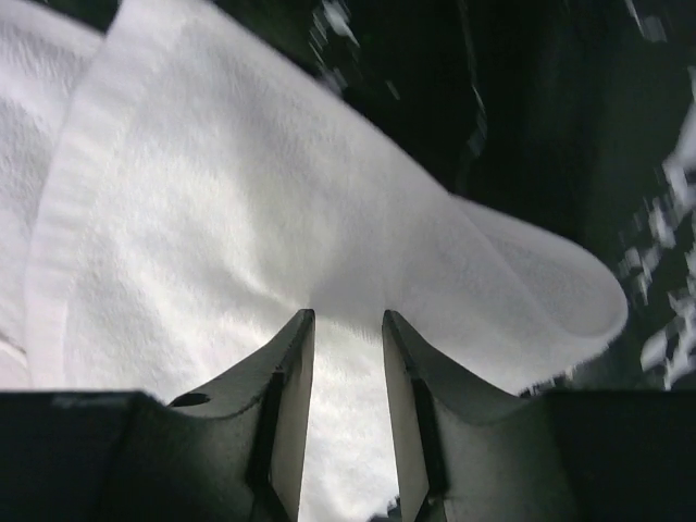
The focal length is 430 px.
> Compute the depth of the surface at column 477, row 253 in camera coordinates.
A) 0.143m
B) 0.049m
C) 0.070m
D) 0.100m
A)
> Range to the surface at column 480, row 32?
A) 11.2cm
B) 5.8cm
A)
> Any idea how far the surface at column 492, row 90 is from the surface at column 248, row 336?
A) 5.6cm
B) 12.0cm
B)
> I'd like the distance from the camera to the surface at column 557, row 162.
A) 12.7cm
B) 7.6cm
A)
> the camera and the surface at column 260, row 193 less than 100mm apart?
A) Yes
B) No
B)
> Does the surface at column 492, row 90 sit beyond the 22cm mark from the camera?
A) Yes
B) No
B)
